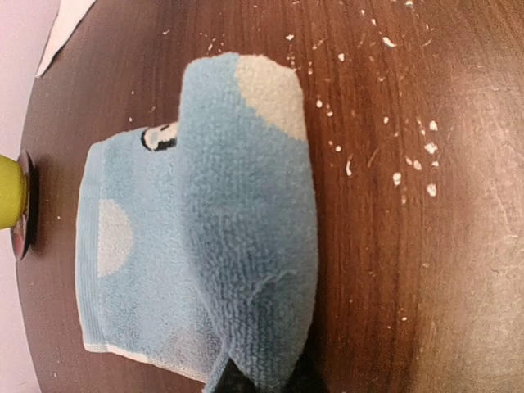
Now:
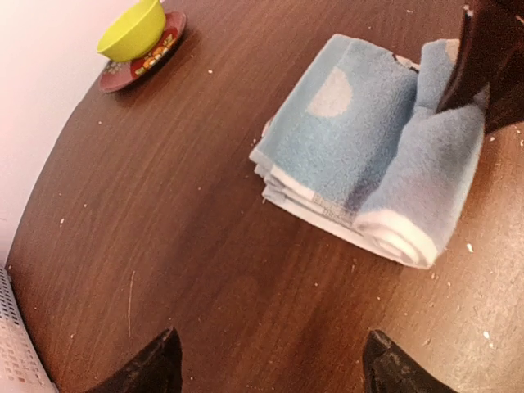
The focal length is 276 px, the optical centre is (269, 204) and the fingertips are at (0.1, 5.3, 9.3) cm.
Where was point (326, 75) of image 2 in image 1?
[96, 220]
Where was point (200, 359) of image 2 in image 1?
out of view
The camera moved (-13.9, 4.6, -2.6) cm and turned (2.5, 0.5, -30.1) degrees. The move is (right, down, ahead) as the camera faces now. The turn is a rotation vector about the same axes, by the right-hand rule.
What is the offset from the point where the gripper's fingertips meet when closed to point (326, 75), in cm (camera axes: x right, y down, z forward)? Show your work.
In image 1: (96, 220)
Lens distortion: too large to triangulate
Depth by eye ~ 16.7 cm
Right of the camera ~ 3.8 cm
Down from the camera ~ -8.6 cm
From the fingertips = (right, down, depth) - fingertips = (3.8, -8.6, 16.7) - (0.1, 5.3, 9.3) = (3.7, -13.9, 7.4) cm
Would the fingertips close on that exact spot? no
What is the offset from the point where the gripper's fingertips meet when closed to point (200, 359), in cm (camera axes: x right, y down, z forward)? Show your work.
In image 1: out of view, so can't triangulate
Depth by eye ~ 16.1 cm
Right of the camera ~ -4.6 cm
Down from the camera ~ 10.4 cm
From the fingertips = (right, down, depth) - fingertips = (-4.6, 10.4, 16.1) - (0.1, 5.3, 9.3) = (-4.7, 5.1, 6.8) cm
Would the fingertips close on that exact spot? no
